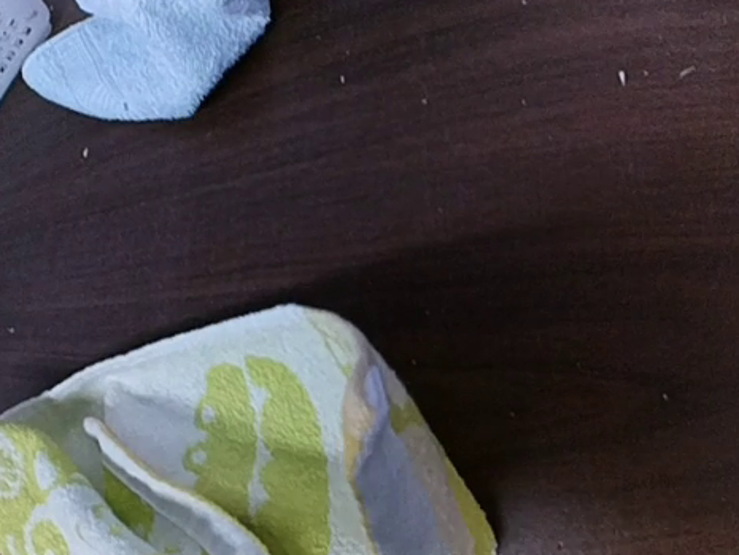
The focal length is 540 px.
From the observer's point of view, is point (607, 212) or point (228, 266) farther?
point (228, 266)

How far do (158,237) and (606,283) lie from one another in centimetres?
18.4

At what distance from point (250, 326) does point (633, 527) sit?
0.462 ft

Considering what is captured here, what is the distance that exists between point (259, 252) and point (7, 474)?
151mm

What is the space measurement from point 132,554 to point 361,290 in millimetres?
123

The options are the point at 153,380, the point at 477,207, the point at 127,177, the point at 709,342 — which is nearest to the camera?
the point at 709,342

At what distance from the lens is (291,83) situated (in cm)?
21.6

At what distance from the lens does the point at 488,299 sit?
0.167 metres

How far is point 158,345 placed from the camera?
202 millimetres

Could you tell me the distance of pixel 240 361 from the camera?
180mm

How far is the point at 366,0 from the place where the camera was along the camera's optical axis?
0.690ft

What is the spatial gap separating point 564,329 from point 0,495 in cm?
24.0

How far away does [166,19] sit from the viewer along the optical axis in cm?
19.8

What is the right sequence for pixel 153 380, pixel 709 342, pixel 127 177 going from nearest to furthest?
pixel 709 342
pixel 153 380
pixel 127 177

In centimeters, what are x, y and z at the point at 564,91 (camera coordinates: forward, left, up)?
(17.0, -6.7, 6.5)

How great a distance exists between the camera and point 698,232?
145 millimetres

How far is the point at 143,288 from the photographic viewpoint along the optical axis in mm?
227

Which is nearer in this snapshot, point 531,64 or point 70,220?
point 531,64

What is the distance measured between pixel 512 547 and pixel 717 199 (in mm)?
127

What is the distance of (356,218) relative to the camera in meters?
0.191

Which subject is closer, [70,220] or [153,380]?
[153,380]

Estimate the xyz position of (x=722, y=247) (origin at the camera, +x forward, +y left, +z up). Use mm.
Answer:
(141, -108, 11)

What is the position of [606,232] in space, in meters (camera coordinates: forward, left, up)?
(0.157, -0.073, 0.014)
